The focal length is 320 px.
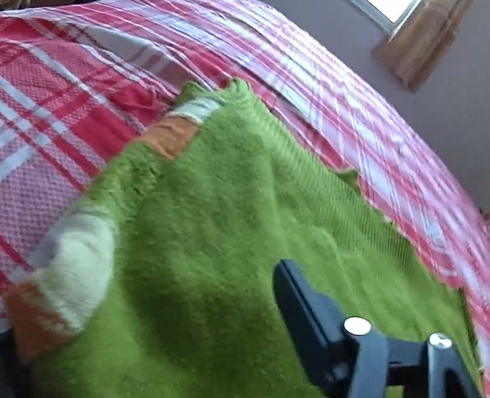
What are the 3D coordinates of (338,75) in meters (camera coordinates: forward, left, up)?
(0.834, -0.282, 0.344)

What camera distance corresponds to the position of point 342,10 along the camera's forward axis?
5.640 feet

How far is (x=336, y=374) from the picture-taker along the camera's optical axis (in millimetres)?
69

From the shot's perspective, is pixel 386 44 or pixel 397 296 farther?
pixel 386 44

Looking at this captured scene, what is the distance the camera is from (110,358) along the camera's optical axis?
79mm

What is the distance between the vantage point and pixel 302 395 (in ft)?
0.389

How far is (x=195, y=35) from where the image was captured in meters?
0.345

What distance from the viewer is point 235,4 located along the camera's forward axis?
2.389ft

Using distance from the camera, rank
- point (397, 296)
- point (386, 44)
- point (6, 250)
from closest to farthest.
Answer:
point (6, 250) < point (397, 296) < point (386, 44)

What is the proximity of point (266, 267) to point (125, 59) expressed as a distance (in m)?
0.185

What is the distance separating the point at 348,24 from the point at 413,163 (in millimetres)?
1520

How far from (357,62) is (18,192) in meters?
2.161

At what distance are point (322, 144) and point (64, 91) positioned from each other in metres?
0.274

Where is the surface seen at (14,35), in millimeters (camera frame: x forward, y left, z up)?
(164, 165, 123)

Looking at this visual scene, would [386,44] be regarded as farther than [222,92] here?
Yes

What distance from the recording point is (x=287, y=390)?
11.6 centimetres

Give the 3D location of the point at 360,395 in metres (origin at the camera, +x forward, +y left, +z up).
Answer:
(0.058, -0.028, -0.043)

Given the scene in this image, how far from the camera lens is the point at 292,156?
0.759ft

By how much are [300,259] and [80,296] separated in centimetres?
12.7

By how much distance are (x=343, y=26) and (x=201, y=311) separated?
2128mm

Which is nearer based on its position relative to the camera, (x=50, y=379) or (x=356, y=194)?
(x=50, y=379)

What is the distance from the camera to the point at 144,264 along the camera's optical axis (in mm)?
106

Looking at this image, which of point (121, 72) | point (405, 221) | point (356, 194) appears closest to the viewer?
point (121, 72)
